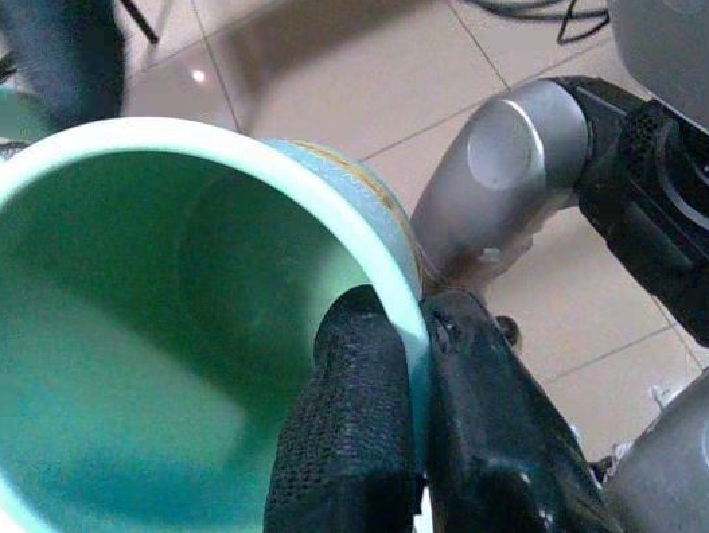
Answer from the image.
Query: is the spot at (228, 259) behind the spot at (490, 356) depth-wise
Result: Yes
Query: The spot at (690, 154) or the spot at (682, 498), farther from camera? Use a full sentence.
Result: Of the spot at (690, 154) and the spot at (682, 498), the more remote from the camera is the spot at (682, 498).
Query: What's the camera's distance to the spot at (345, 217)? Use a full sentence.
Result: The scene depth at the spot at (345, 217) is 7.8 cm.
Query: The spot at (548, 90) is less than 20 cm from camera, true?
Result: No
Query: how far away is the spot at (55, 425) from the camera in this shot
Use a full sentence.
Result: Measured from the camera, the spot at (55, 425) is 9.5 cm away.
